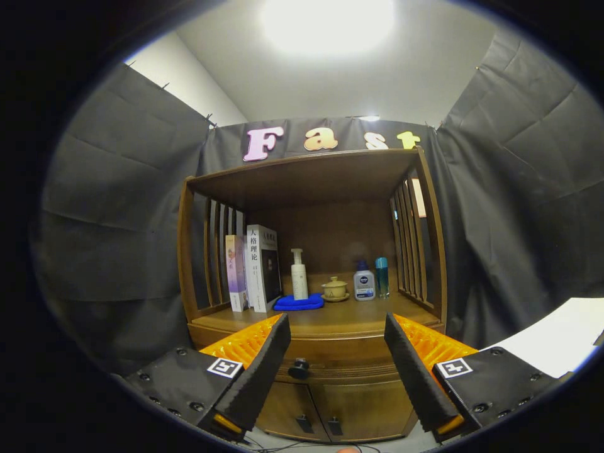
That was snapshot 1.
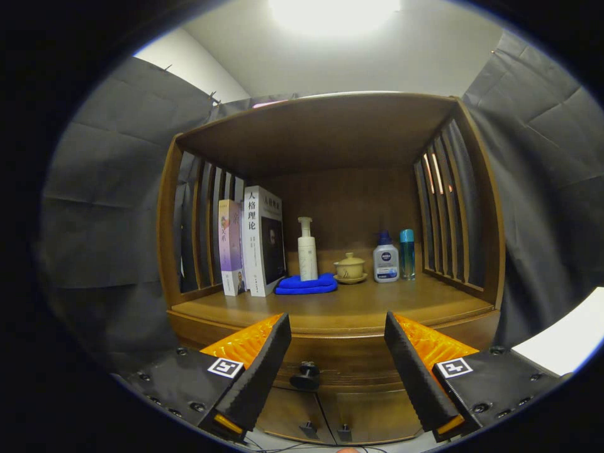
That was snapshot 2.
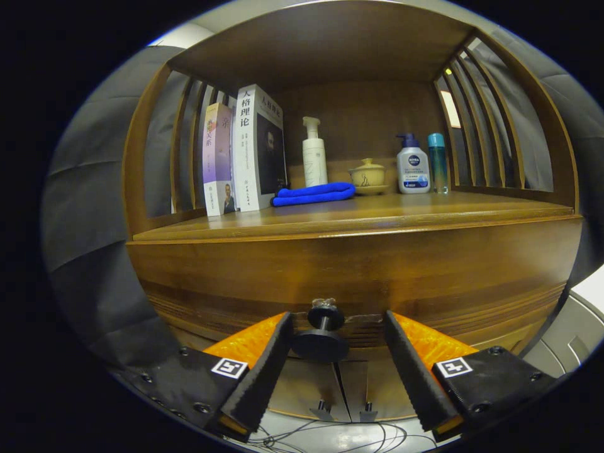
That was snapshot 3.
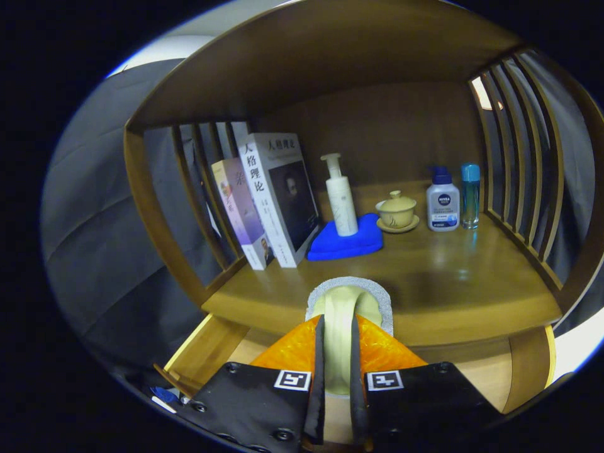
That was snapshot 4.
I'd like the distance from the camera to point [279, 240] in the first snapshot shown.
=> 0.749 m
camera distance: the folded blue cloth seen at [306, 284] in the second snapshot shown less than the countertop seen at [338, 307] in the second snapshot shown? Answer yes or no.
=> no
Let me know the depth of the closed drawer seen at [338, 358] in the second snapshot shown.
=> 0.212 m
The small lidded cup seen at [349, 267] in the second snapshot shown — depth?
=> 0.474 m
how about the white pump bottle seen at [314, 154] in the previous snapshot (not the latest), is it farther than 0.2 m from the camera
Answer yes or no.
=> yes
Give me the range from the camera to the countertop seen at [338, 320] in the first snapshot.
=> 0.403 m
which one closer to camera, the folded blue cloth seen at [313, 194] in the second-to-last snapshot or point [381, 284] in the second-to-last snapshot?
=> point [381, 284] in the second-to-last snapshot
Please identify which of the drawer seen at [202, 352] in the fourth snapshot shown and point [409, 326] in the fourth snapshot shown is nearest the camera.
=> point [409, 326] in the fourth snapshot shown
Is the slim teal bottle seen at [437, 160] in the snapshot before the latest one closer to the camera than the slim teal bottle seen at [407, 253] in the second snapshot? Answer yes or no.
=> yes
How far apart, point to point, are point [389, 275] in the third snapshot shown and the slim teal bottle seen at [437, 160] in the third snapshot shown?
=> 0.345 m
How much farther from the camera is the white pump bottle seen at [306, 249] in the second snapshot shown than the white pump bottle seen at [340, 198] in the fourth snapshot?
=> 0.123 m
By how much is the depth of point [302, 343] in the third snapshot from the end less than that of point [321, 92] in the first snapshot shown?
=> 1.955 m
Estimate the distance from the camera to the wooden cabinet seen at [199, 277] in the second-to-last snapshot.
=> 0.172 m
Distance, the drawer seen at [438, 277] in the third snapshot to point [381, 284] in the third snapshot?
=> 0.042 m
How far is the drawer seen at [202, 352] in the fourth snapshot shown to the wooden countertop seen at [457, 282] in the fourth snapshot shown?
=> 0.422 m
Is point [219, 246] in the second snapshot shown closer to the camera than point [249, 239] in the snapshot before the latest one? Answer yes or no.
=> no
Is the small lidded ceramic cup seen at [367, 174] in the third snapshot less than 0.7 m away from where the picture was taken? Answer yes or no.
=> yes
